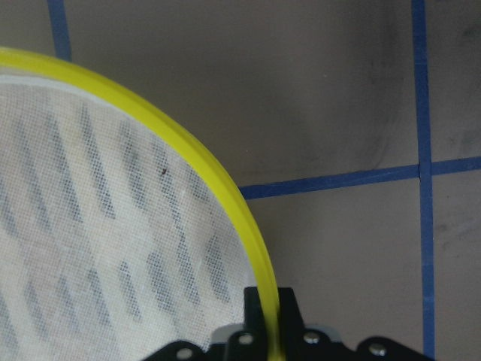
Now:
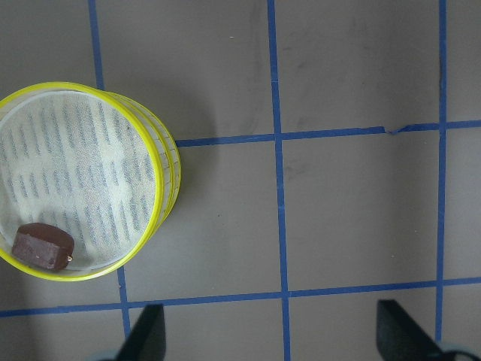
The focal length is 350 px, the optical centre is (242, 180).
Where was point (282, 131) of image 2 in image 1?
[434, 158]
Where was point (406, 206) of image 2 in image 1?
out of view
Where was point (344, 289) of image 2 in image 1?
out of view
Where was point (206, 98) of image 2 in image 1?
[290, 102]
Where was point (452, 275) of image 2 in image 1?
out of view
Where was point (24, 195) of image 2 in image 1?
out of view
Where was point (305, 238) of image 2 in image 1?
[468, 348]
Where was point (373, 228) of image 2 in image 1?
out of view
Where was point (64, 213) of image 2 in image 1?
out of view
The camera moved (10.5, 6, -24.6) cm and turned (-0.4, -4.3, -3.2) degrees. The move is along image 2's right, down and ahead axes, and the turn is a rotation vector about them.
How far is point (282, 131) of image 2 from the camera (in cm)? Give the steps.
In image 1: (434, 158)
Lens distortion: small
With the camera's turn undone = (434, 158) rotated by (0.4, 4.3, 3.2) degrees = (471, 166)
Disparity in x = 471 - 282 = 189 px
Pixels from centre = 471 - 242 = 229 px
Depth = (focal length × move right - pixels from centre × move ahead) / disparity = (350 × 10.5 - 229 × (-24.6)) / 189 = (3675 - (-5633.4)) / 189 = 9308.4 / 189 = 49.3 cm
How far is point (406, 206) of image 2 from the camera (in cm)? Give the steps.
In image 1: out of view, so can't triangulate
Depth ≈ 51.2 cm
